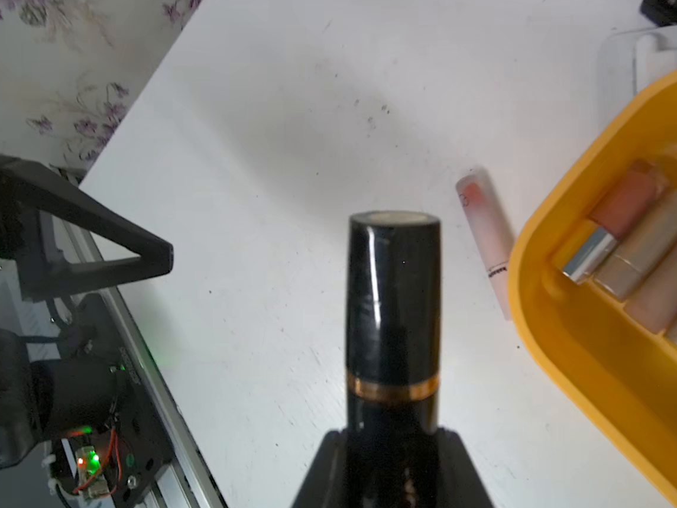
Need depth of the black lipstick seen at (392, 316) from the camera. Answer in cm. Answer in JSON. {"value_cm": 7.6}
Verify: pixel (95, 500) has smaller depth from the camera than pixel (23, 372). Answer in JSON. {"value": false}
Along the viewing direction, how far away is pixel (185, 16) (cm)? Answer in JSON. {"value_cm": 53.8}
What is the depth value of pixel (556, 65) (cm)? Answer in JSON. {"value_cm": 25.0}
